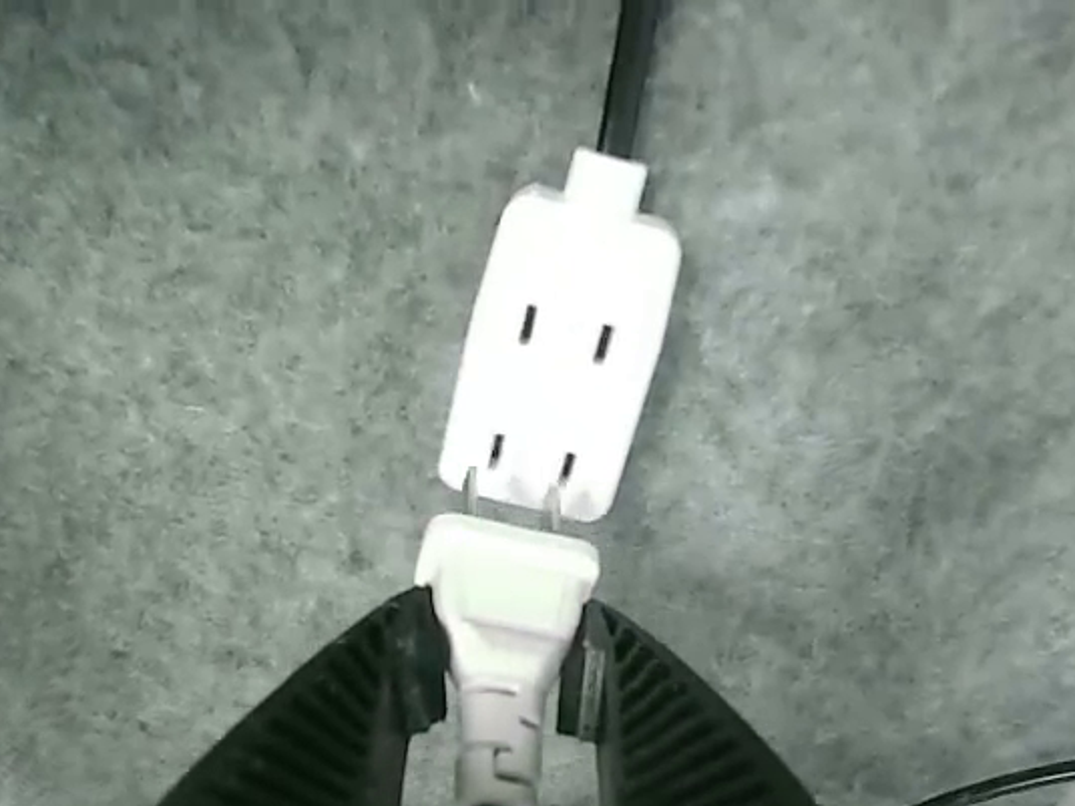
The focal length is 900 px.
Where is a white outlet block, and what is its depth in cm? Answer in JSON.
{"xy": [567, 370], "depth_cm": 13.8}
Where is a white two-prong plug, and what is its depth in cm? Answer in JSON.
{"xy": [501, 581], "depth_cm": 12.8}
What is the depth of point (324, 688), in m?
0.107
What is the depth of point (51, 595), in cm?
20.7
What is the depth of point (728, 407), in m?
0.166
